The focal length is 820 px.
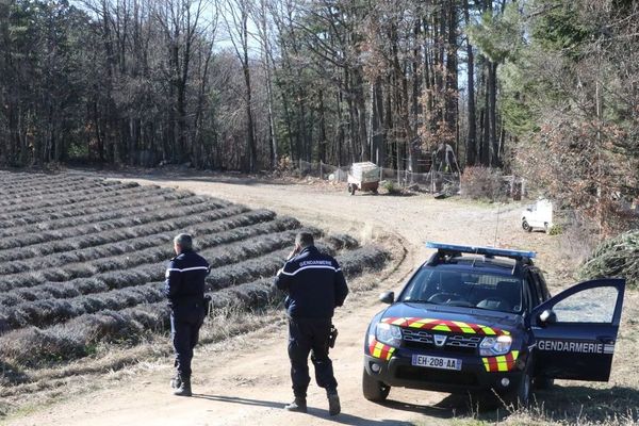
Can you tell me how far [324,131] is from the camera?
66.9 meters

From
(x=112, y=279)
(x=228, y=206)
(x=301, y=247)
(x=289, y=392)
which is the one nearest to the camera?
(x=301, y=247)

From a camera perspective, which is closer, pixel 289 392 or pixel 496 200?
pixel 289 392

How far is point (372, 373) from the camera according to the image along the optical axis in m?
8.56

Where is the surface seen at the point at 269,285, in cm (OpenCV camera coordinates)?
(-107, 158, 1762)

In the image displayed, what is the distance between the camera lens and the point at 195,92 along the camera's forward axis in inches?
2712

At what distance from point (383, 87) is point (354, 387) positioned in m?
43.7

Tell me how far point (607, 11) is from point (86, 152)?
58.3 meters

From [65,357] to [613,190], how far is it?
1519cm

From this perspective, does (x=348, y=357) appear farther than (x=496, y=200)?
No

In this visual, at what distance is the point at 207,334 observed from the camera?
1366cm

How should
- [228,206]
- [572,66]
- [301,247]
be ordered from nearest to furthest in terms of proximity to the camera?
1. [301,247]
2. [572,66]
3. [228,206]

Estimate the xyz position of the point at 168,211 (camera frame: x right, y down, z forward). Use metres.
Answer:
(-5.62, -0.06, 30.39)

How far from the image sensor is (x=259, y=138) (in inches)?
3063

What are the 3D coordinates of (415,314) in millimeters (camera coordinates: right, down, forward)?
(1022, 1079, 8648)

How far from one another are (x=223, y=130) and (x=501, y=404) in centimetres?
6369

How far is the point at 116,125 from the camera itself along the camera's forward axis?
6669 centimetres

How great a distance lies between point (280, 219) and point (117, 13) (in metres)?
46.5

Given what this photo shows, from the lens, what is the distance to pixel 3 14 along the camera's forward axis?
57375 millimetres

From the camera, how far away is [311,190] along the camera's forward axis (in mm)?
44312

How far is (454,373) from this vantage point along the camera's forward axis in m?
8.17

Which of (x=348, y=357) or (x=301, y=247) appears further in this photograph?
(x=348, y=357)

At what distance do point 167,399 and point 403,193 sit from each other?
3264cm
